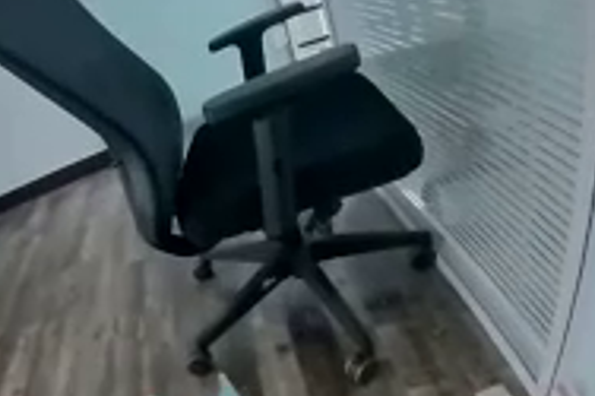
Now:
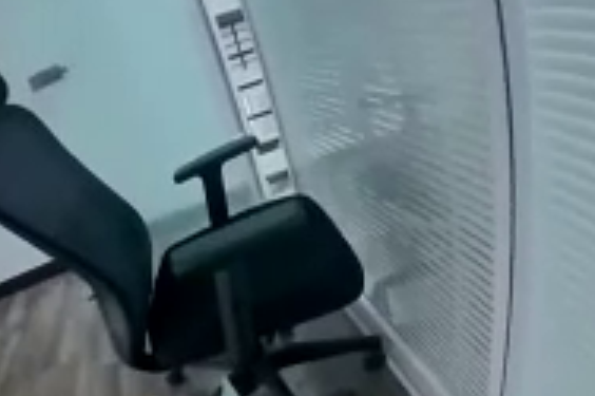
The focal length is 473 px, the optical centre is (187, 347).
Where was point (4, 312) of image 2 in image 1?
[26, 215]
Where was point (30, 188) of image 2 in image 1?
[47, 40]
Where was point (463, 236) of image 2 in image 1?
[541, 97]
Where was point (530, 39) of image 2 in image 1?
out of view
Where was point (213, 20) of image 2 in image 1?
out of view
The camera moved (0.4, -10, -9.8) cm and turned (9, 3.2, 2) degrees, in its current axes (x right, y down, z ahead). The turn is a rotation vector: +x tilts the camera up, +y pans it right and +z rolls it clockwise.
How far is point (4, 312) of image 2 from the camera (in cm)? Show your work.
Match in image 1: (26, 215)
Lens distortion: too large to triangulate
Depth by eye ≈ 269.3 cm
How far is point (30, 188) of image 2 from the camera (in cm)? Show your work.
Match in image 1: (47, 40)
Lens distortion: too large to triangulate
Depth by eye ≈ 92.5 cm
